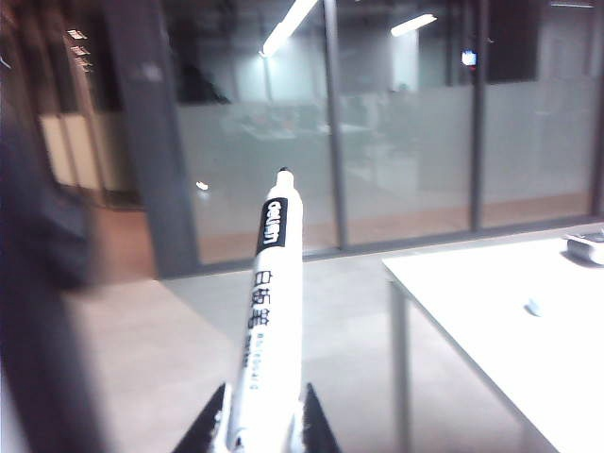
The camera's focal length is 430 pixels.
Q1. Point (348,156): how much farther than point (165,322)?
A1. 0.57 meters behind.

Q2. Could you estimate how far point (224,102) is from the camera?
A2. Roughly 2.82 meters from the viewpoint.

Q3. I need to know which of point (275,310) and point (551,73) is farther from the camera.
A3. That would be point (551,73).

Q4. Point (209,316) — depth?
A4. 2.49 meters from the camera.

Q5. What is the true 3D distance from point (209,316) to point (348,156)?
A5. Looks like 1.44 meters.

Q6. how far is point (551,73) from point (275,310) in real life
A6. roughly 3.60 meters

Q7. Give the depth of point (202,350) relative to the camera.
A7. Point (202,350) sits about 2.15 meters away.

